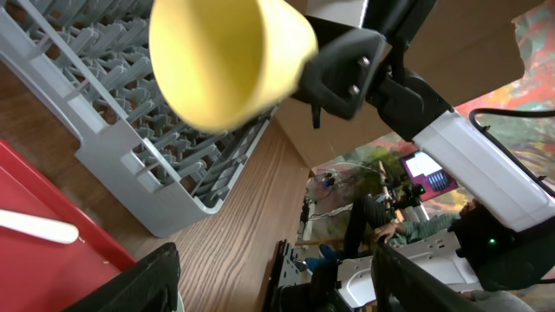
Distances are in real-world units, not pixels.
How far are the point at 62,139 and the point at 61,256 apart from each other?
142mm

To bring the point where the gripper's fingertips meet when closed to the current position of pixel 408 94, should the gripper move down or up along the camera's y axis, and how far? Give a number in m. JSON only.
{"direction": "up", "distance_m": 0.098}

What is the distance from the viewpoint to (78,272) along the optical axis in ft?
1.001

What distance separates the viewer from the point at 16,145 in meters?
0.304

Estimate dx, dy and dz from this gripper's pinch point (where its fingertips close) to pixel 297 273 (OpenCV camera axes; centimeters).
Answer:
(4.3, 22.5, 53.0)

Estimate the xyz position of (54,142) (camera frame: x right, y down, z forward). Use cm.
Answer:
(-27.1, -1.8, 33.7)

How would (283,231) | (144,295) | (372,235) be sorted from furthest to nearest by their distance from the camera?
1. (372,235)
2. (283,231)
3. (144,295)

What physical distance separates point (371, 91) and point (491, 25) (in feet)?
2.127

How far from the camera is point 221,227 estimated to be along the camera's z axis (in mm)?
521

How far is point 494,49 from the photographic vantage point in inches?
28.24

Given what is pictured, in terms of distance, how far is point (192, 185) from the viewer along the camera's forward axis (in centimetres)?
49.3

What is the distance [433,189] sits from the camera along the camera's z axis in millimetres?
1982

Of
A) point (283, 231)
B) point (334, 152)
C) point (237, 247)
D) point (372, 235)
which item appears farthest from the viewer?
point (372, 235)

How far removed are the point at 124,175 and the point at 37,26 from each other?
18.2 cm

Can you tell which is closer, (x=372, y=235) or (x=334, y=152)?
(x=334, y=152)

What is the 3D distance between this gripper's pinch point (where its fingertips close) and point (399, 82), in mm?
261

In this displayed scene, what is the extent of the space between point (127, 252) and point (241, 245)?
0.239m

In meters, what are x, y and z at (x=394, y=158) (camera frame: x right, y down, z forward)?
(0.949, 0.008, 2.293)

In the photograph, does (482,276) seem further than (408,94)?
Yes

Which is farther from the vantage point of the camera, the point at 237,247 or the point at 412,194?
the point at 412,194

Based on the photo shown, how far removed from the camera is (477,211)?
0.395 m

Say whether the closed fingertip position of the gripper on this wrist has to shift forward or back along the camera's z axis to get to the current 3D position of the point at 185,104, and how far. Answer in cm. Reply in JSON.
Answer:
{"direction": "forward", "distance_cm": 6.3}

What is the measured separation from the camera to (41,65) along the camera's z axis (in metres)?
0.300

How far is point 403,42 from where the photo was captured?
0.923ft

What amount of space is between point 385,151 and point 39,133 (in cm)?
228.6

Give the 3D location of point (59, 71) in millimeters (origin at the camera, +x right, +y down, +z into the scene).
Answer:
(-241, -95, 307)

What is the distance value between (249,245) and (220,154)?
192 mm
